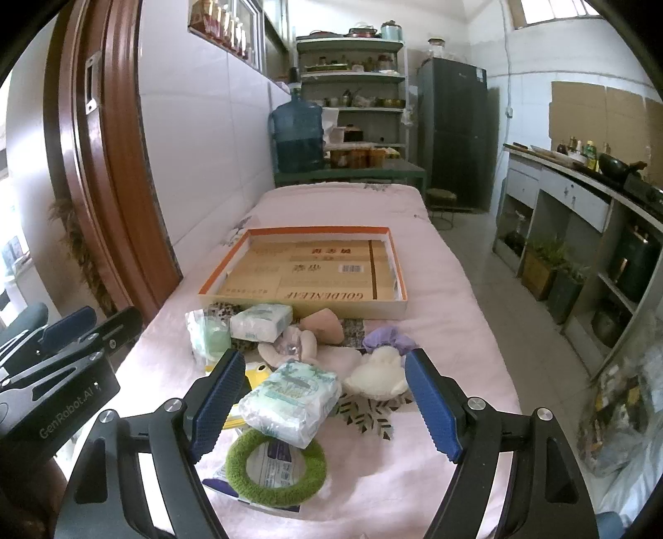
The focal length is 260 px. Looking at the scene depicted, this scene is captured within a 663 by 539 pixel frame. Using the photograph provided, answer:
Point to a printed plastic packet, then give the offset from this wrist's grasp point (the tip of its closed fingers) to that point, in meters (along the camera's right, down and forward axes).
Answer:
(272, 460), offset (-0.044, 0.100, 0.030)

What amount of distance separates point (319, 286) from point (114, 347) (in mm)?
313

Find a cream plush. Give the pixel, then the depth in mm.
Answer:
(379,375), 224 mm

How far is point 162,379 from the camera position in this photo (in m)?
0.256

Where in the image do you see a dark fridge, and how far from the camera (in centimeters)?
[454,133], 179.2 centimeters

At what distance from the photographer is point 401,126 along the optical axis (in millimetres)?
2093

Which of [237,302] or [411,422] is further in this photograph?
[237,302]

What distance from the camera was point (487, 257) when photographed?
1.493 meters

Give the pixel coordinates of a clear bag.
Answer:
(211, 338)

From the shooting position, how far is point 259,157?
96.6cm

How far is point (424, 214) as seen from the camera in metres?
0.677

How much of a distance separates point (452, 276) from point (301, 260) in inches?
10.71

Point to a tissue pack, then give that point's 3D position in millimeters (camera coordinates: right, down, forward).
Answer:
(292, 400), at (-25, 86, 172)

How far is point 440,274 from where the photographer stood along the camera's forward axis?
0.416 m

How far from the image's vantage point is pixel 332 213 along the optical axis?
680 mm

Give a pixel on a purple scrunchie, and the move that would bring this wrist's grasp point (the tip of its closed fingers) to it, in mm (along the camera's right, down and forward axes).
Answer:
[390,338], offset (67, 23, 139)

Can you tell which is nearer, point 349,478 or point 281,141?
point 349,478

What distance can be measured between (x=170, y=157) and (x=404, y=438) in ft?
1.868

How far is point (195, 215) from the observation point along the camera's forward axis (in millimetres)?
506

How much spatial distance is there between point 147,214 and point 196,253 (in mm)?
174

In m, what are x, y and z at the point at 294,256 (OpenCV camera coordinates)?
(-0.061, -0.050, 0.477)

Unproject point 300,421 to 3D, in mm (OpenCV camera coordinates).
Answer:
(-18, 94, 157)

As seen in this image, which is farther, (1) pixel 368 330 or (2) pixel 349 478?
(1) pixel 368 330
